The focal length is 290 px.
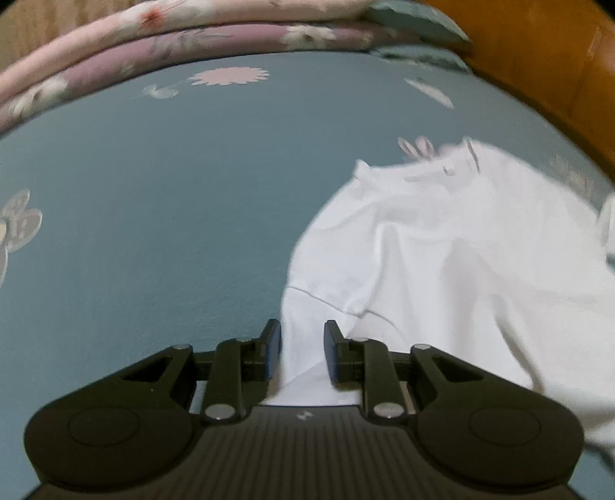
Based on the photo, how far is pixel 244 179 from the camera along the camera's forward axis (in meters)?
0.24

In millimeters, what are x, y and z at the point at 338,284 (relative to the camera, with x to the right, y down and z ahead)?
(20, 15, 172)

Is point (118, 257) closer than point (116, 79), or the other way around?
point (118, 257)

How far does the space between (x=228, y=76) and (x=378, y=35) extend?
559 mm

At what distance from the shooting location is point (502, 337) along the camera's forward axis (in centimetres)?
13.9

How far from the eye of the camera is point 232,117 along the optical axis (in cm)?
32.1

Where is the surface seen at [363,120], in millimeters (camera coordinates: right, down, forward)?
(77, -182, 338)

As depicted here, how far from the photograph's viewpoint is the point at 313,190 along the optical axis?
9.39 inches

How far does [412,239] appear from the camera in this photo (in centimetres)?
19.3

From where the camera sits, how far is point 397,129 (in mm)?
333

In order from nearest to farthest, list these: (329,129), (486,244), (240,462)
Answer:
(240,462), (486,244), (329,129)

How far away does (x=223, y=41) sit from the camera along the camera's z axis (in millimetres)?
540

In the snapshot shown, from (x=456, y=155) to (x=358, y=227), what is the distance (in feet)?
0.67

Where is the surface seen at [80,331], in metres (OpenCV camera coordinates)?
(-0.148, 0.047, 0.143)

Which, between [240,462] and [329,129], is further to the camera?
[329,129]

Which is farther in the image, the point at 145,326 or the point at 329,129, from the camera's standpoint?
the point at 329,129

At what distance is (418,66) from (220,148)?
2.377 feet

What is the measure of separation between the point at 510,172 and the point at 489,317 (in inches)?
9.97

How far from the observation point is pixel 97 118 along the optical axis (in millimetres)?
346

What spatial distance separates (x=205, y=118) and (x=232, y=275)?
9.78 inches

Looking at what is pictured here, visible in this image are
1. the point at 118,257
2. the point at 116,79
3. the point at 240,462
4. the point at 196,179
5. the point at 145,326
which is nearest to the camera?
the point at 240,462

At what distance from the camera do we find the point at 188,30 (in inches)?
19.77

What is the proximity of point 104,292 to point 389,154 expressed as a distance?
0.30 m
